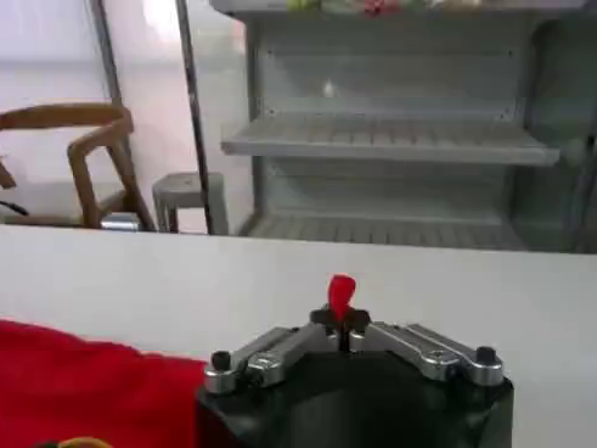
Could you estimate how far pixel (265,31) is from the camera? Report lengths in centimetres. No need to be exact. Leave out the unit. 135
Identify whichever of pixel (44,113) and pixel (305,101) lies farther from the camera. pixel (44,113)
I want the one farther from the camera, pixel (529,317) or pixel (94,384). pixel (529,317)
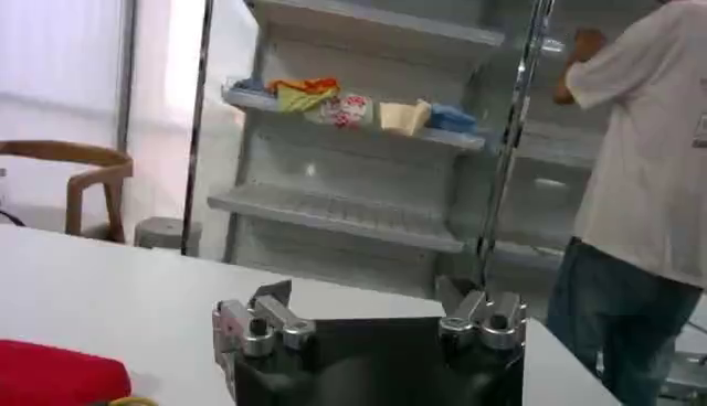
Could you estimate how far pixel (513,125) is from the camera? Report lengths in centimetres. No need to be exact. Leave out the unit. 108
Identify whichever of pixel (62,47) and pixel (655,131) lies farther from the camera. pixel (62,47)
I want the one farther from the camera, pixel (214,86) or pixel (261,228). pixel (261,228)
